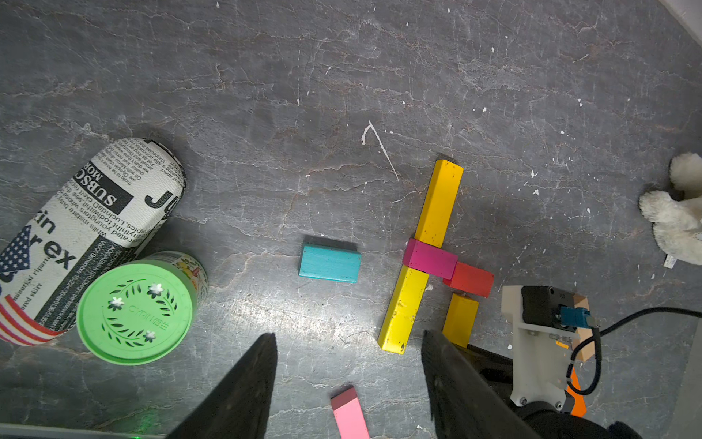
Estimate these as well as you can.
> Would the hand remain short of the red block at (471, 280) following a 13cm forward move along its axis? Yes or no?
Yes.
> Give the pixel coordinates of the newsprint-covered can.
(91, 228)
> Is there a magenta block in this image? Yes or no?
Yes.
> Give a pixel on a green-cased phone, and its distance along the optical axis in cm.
I'd need a view that shows the green-cased phone, and this one doesn't.
